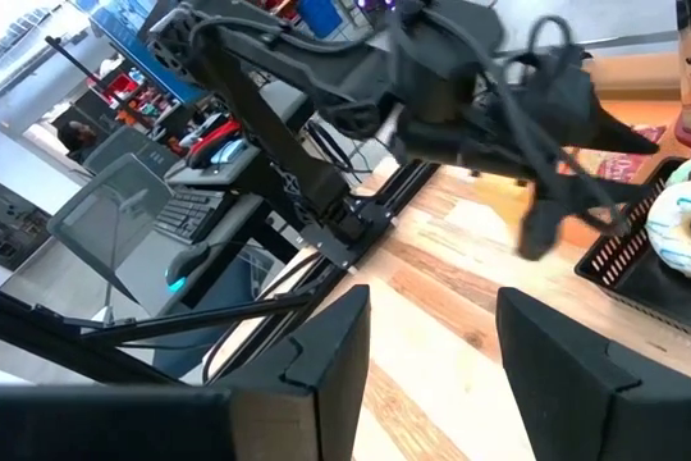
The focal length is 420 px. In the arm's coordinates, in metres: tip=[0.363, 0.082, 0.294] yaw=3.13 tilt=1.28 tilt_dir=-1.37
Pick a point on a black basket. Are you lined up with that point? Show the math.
Black basket: at (621, 266)
Spot straight below the gripper: below the picture
Error right in the picture ≈ 0.052 m
Error up in the picture ≈ 0.217 m
Picture right, in the arm's axes = (cos(yaw), sin(yaw)) = (cos(3.13), sin(3.13)) = (-1.000, 0.012)
Picture up, in the arm's axes = (-sin(yaw), cos(yaw)) = (-0.012, -1.000)
Move = error right · picture right + error up · picture up = 0.052 · (-1.000, 0.012) + 0.217 · (-0.012, -1.000) = (-0.055, -0.216) m
Goal = tip + move = (0.363, 0.082) + (-0.055, -0.216) = (0.308, -0.134) m
Length of the move = √((-0.055)² + (-0.216)²) = 0.223 m
Lined up (within 0.02 m)? 0.223 ≥ 0.02, so no
